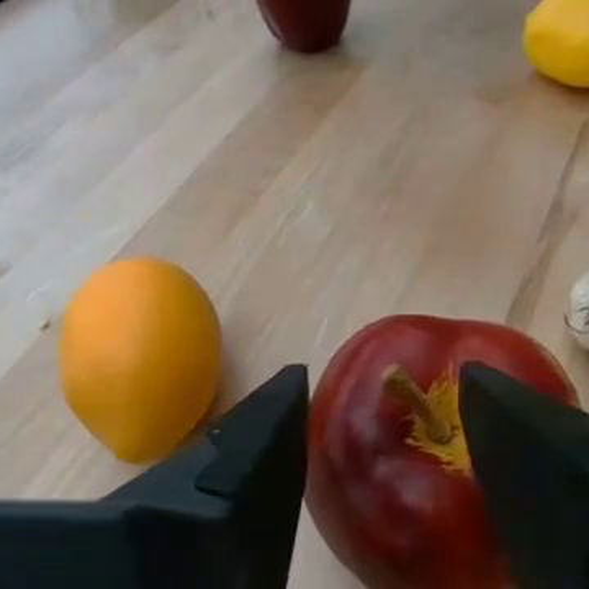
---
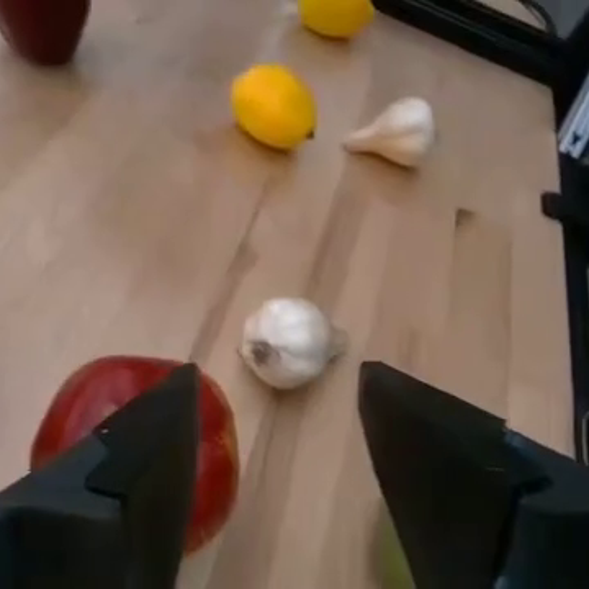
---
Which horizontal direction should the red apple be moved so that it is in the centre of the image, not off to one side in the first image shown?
left

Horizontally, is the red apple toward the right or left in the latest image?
left

